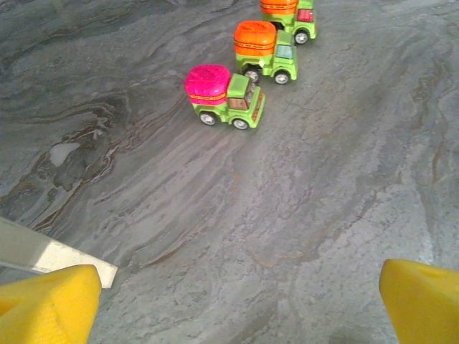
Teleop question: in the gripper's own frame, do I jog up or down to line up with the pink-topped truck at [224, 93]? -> Up.
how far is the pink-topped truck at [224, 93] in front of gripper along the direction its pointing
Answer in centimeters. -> 11.4cm.
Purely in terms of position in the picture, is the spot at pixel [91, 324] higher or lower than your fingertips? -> Lower.
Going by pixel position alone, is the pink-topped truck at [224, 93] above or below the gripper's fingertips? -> Above.
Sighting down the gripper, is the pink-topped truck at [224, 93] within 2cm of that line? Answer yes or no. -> No.
